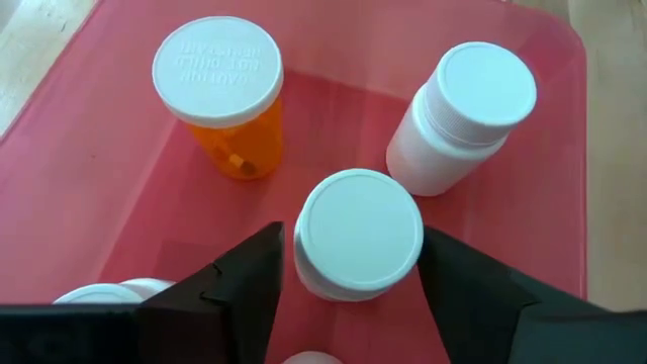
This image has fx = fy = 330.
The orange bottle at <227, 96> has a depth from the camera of 11 centimeters.
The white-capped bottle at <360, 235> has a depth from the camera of 9 centimeters.
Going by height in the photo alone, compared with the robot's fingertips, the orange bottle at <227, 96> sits higher.
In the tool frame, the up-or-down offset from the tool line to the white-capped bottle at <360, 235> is 1 centimeter up.
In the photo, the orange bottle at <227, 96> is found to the left of the gripper.
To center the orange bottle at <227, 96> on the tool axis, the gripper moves 4 centimeters left and 5 centimeters up.
